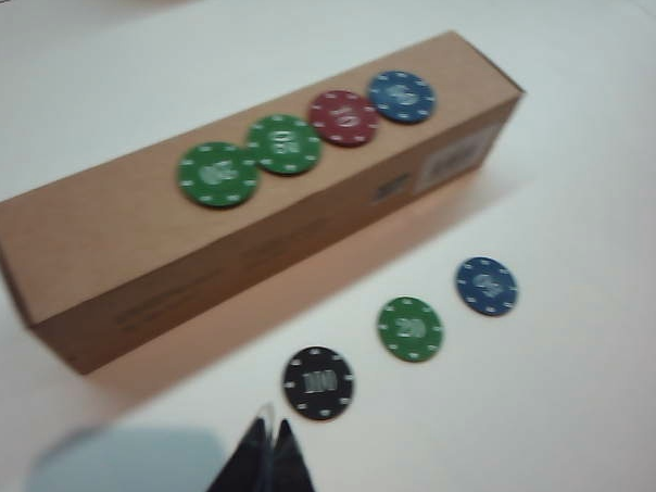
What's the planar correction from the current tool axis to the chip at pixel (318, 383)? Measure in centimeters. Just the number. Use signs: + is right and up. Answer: (0.9, -11.4)
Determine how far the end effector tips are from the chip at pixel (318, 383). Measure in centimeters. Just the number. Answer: 17.2
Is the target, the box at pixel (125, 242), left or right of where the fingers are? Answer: left
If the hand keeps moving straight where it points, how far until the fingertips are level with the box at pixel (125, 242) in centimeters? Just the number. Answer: 12.4
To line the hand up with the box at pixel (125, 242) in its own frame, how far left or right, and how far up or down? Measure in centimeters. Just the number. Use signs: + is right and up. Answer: (-7.6, -2.6)
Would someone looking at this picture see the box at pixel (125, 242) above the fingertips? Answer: yes
